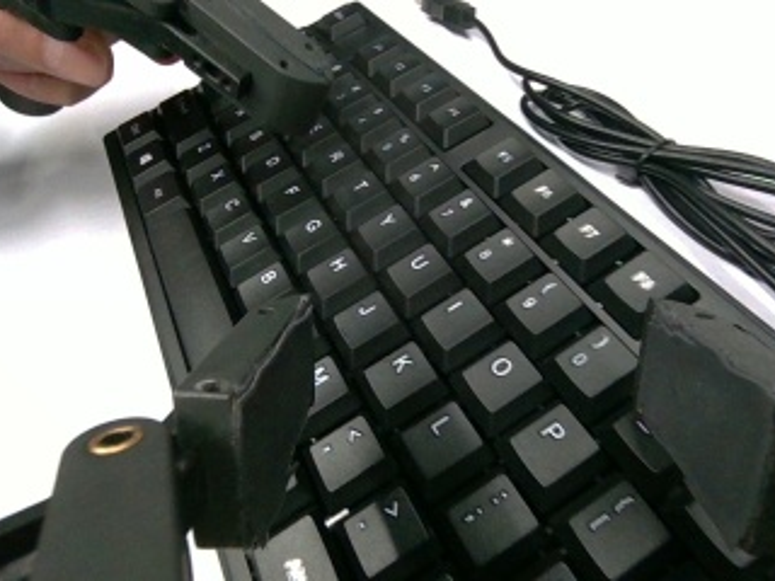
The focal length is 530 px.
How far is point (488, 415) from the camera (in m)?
0.115
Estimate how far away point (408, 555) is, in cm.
10.3
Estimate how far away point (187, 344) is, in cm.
14.6
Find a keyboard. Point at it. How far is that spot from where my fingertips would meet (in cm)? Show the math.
Where the fingertips would meet: at (465, 321), depth ≈ 11.2 cm
Keyboard: at (485, 470), depth ≈ 11.2 cm
Forward = object depth - fingertip depth = 11.2 - 11.2 = 0.0 cm
Right of the fingertips ≈ 0.4 cm
Down from the fingertips ≈ 3.2 cm
Straight-line distance = √(forward² + right² + down²) = √(0.0² + 0.4² + 3.2²) = 3.2 cm
